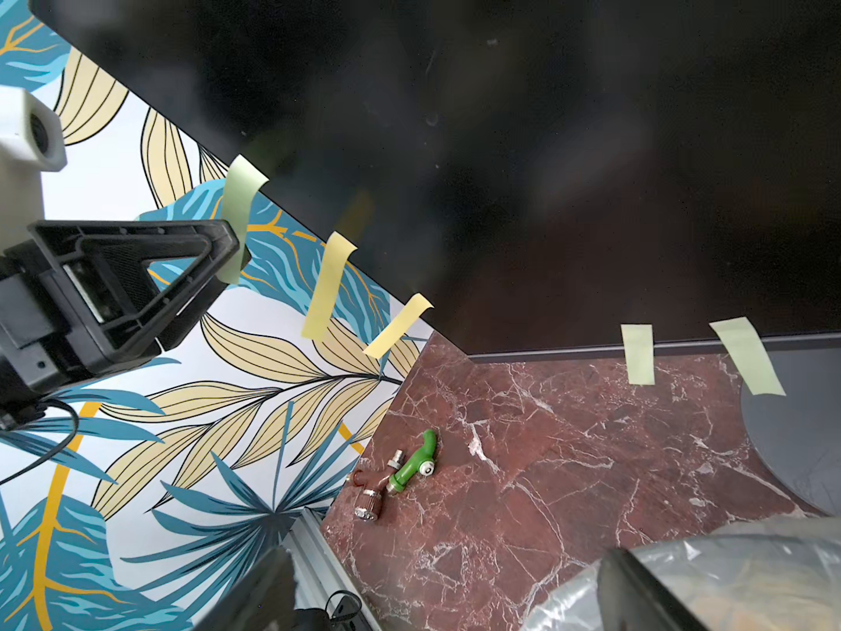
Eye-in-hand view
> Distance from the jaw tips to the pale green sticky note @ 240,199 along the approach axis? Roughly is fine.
19 centimeters more.
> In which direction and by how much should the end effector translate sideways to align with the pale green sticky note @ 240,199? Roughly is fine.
Should be 13 centimeters left.
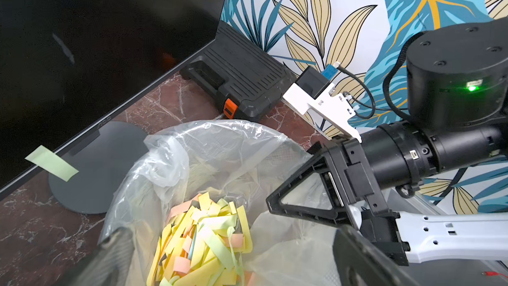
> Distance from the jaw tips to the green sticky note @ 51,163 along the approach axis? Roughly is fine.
15 centimeters more.
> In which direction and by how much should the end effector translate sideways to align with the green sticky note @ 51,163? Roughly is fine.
Should be 23 centimeters left.
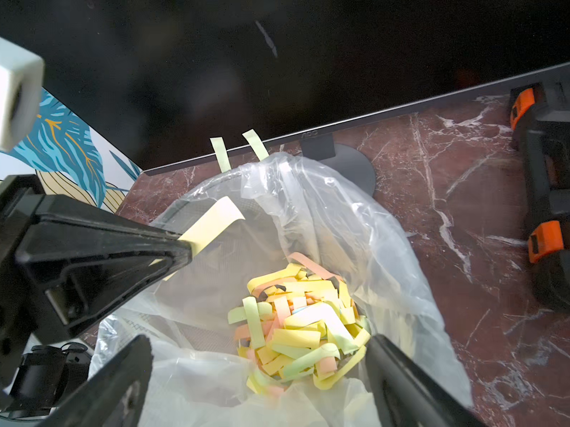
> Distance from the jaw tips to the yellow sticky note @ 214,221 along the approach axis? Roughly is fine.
7 centimeters more.
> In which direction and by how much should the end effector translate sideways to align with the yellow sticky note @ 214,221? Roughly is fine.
Should be 3 centimeters left.
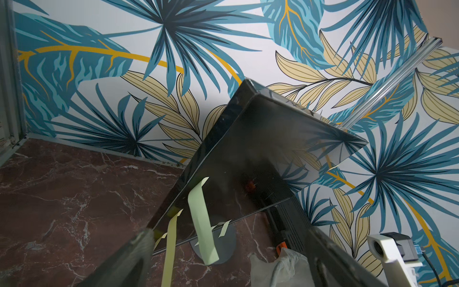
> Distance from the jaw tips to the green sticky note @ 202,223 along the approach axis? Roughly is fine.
4 centimeters more.
